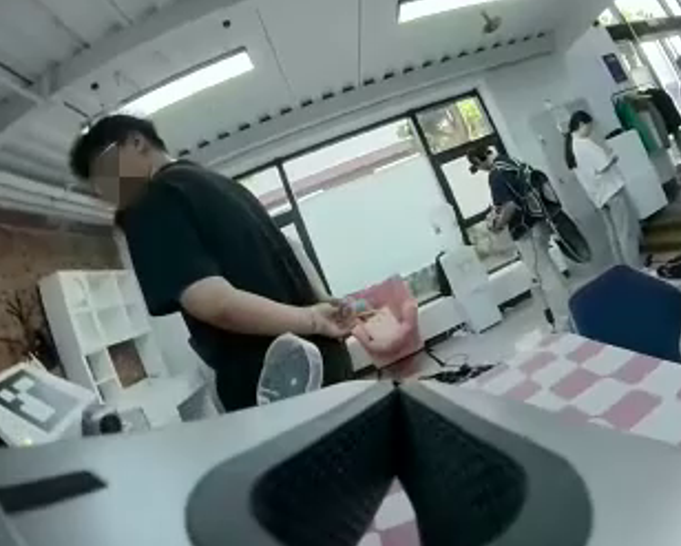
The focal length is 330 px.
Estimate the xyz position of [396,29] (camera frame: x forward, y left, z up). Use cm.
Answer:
(240.2, -43.0, 210.6)

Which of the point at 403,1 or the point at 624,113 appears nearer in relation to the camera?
the point at 403,1

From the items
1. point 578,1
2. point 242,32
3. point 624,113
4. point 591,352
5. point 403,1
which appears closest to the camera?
point 591,352

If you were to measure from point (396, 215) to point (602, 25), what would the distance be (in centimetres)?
399.2

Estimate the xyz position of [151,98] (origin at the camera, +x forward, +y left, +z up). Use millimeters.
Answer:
(1793, 1203, 1018)

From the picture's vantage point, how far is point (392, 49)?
8.946 ft

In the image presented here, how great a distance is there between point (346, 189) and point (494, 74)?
224.2 cm

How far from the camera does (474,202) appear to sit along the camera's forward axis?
354.4cm

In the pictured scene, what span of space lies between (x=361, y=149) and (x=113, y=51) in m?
2.65

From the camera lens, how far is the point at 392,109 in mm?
3451

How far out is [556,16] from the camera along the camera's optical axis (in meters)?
2.60

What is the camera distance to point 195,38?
1.86m

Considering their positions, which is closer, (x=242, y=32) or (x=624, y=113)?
(x=242, y=32)

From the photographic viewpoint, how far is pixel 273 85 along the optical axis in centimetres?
277.0

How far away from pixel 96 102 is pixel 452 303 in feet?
11.94

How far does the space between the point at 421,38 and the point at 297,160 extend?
6.253ft

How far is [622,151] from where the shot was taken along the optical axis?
2575mm

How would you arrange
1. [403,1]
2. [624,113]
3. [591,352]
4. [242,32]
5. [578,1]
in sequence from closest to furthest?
[591,352]
[403,1]
[242,32]
[578,1]
[624,113]

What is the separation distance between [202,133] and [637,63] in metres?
5.66

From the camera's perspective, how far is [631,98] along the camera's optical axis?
266.5 centimetres

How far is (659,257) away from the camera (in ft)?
7.68

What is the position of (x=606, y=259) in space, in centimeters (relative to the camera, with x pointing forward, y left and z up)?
(277.9, -271.6, 5.2)

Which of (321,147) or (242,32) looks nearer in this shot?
(242,32)
